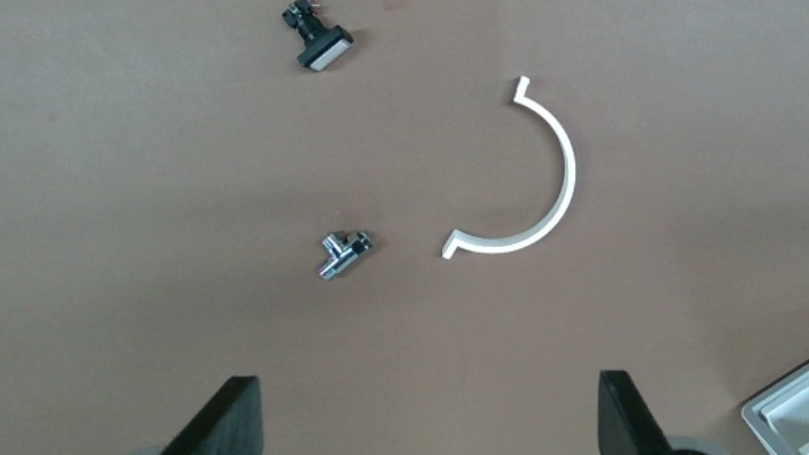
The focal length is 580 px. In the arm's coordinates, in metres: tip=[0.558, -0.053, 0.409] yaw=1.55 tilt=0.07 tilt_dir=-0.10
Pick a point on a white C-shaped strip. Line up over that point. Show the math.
White C-shaped strip: at (570, 170)
Where the gripper would land: (461, 166)
Offset right in the image ~ 0.105 m
Offset up in the image ~ -0.005 m
Image right, in the arm's axes = (cos(yaw), sin(yaw)) = (cos(1.55), sin(1.55)) = (0.021, 1.000)
Image up, in the arm's axes = (-sin(yaw), cos(yaw)) = (-1.000, 0.021)
Move = offset right * image right + offset up * image up = 0.105 * (0.021, 1.000) + (-0.005) * (-1.000, 0.021) = (0.007, 0.105) m
Goal = tip + move = (0.558, -0.053) + (0.007, 0.105) = (0.565, 0.052) m
Length of the move = sqrt(0.007**2 + 0.105**2) = 0.105 m
Lined up before the move (within 0.02 m)? 0.105 >= 0.02, so no
